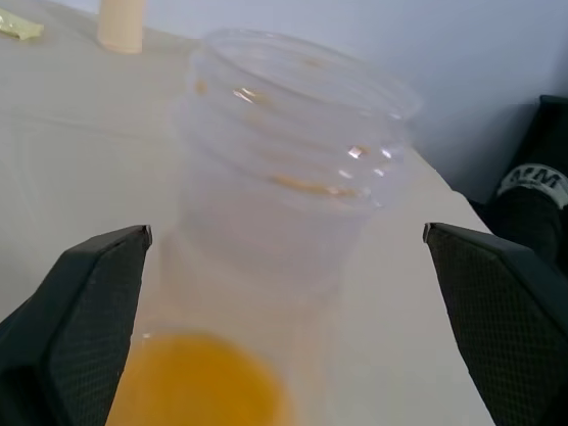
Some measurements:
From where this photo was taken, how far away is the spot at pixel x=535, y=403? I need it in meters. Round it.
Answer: ~0.06 m
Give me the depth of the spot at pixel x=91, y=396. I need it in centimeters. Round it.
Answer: ~7 cm
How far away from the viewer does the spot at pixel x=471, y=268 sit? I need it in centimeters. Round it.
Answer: ~8 cm
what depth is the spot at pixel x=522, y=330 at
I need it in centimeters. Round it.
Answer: ~7 cm
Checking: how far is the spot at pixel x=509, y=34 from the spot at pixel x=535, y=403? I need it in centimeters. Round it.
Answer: ~93 cm
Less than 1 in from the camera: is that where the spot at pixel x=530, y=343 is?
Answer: no
